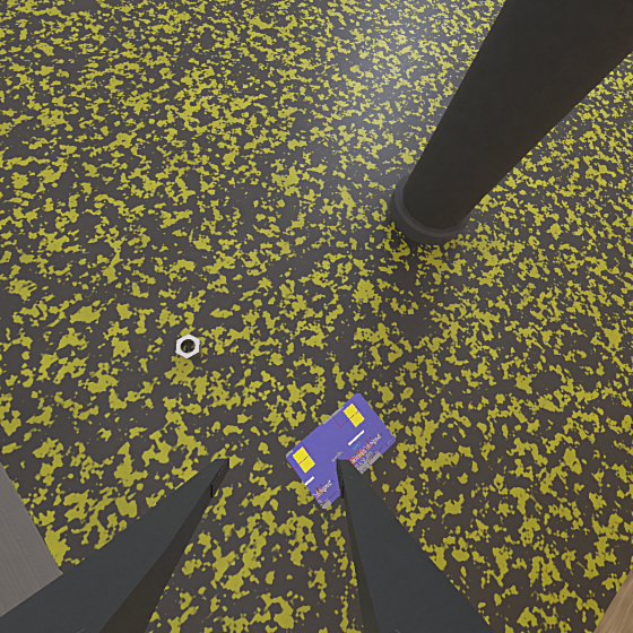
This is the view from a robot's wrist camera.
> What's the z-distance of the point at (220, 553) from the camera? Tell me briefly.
Measured from the camera, the point at (220, 553) is 24.1 cm away.
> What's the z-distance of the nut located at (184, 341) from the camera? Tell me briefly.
Measured from the camera, the nut located at (184, 341) is 28.1 cm away.
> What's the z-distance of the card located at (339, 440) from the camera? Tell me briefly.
Measured from the camera, the card located at (339, 440) is 27.6 cm away.
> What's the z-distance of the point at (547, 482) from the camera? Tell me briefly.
Measured from the camera, the point at (547, 482) is 28.8 cm away.
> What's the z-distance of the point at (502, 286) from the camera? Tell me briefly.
Measured from the camera, the point at (502, 286) is 34.7 cm away.
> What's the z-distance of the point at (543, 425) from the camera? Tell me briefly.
Measured from the camera, the point at (543, 425) is 30.3 cm away.
